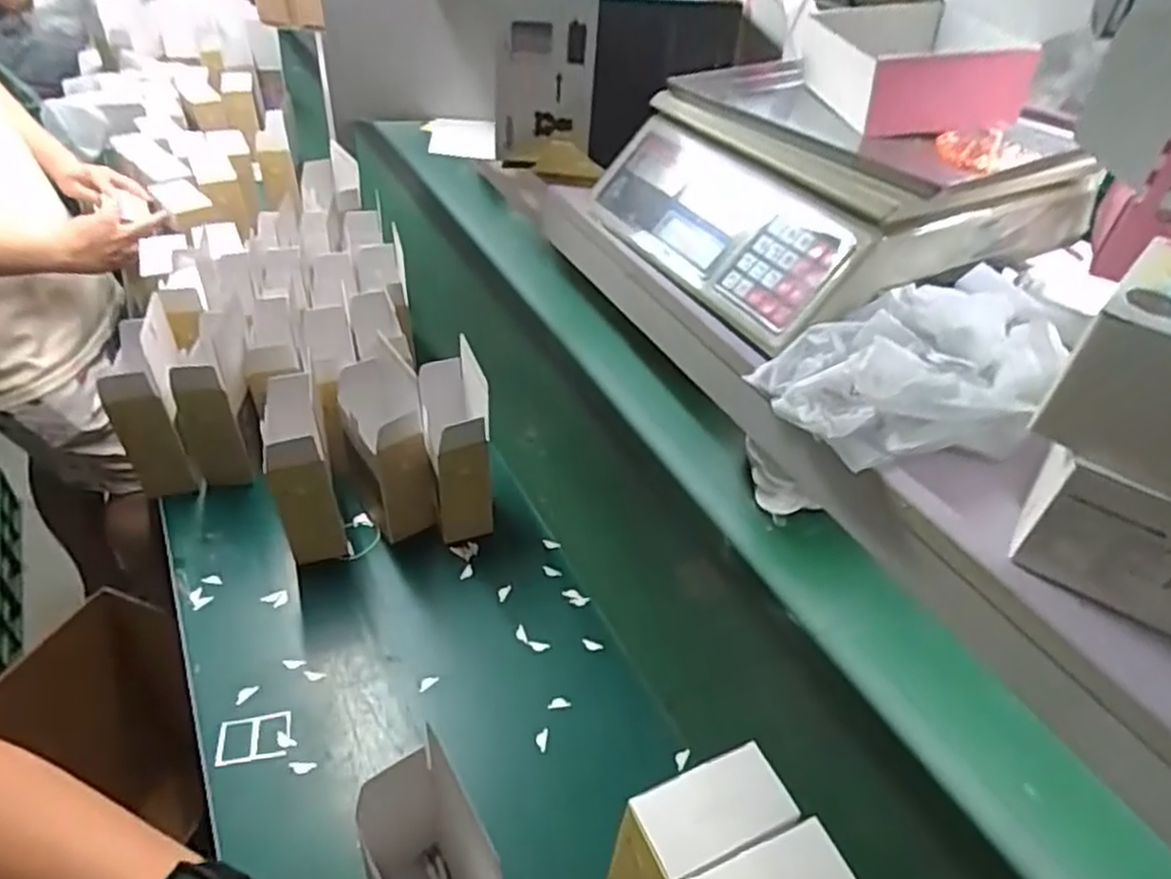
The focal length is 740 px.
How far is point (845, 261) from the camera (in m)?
0.566
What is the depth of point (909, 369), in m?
0.438
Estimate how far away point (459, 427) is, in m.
0.898
